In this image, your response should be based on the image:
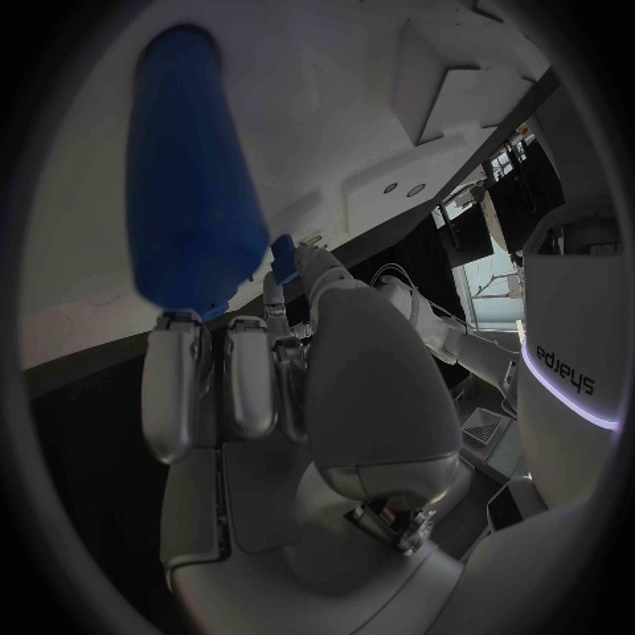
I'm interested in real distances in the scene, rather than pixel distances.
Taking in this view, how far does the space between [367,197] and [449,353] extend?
50.3 cm

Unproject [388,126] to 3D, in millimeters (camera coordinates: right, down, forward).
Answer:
(39, -81, 69)

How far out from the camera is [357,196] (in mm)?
123

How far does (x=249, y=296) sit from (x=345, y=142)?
0.809 ft

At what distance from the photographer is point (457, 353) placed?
42.3 cm

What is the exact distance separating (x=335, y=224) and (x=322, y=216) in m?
0.052

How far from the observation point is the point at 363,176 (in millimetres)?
107

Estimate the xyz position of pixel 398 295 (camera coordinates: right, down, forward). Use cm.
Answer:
(16.0, -3.1, 31.2)

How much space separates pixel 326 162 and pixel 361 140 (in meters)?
0.022

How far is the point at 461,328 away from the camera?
429mm

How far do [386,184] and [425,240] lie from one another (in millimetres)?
1433

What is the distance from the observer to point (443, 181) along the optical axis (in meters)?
0.163

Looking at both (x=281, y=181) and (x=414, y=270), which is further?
(x=414, y=270)

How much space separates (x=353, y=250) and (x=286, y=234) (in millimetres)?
285

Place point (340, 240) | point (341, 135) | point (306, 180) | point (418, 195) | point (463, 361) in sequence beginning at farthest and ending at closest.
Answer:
point (463, 361)
point (340, 240)
point (418, 195)
point (306, 180)
point (341, 135)

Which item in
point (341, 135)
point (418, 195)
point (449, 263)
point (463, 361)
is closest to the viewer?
point (341, 135)

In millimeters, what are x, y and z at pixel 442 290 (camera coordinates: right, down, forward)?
(988, -161, 1153)

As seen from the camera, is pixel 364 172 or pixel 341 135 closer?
pixel 341 135

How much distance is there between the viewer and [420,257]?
4.024 ft

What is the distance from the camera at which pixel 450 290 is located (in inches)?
44.43

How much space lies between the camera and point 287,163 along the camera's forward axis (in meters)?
0.072

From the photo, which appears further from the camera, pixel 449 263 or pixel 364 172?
pixel 449 263

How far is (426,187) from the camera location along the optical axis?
0.157 meters
